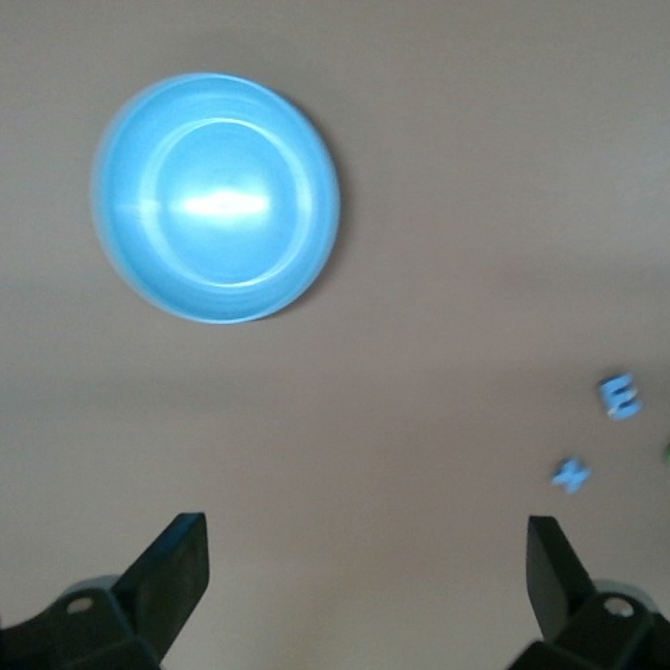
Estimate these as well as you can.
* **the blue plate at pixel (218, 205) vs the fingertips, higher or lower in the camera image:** Higher.
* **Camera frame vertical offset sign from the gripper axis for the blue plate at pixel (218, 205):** Up.
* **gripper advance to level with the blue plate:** 30.9 cm.
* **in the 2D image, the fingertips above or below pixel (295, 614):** Above.
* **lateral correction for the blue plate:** Left 14.6 cm.
